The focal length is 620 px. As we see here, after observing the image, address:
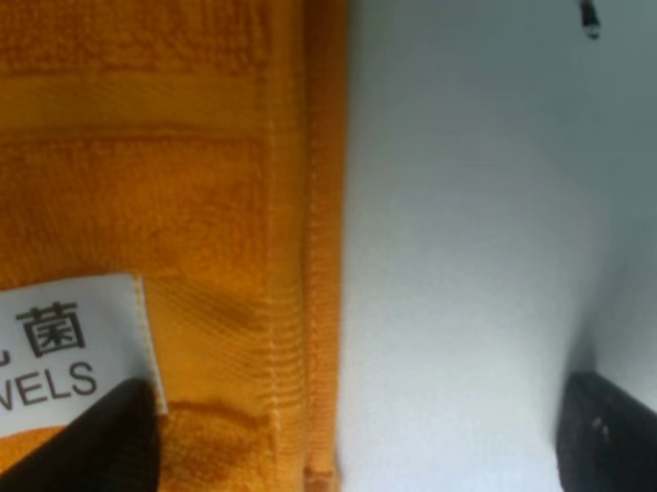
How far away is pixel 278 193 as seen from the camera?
0.10m

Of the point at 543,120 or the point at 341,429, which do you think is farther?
the point at 341,429

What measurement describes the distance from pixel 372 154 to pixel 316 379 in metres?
0.04

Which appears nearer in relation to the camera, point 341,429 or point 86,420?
point 86,420

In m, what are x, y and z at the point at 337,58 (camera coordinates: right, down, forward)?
(0.001, -0.028, 0.095)

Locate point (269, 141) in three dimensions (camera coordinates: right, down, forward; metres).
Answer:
(-0.009, -0.015, 0.095)

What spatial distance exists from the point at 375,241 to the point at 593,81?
42 mm

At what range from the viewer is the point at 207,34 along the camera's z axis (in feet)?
0.29

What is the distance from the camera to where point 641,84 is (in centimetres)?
9.4

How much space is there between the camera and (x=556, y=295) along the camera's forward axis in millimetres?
107

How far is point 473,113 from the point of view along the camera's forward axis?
3.85 inches

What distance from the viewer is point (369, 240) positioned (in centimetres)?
10.7

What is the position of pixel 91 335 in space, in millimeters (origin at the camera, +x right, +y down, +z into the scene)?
(-40, 15, 106)

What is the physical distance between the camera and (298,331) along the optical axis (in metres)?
0.11

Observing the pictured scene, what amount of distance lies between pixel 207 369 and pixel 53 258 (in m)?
0.03

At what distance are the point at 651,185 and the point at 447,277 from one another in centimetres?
3.5

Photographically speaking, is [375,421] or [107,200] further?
[375,421]

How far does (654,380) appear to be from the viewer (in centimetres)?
11.1

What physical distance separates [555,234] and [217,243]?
0.181 feet

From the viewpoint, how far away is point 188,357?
0.11 meters
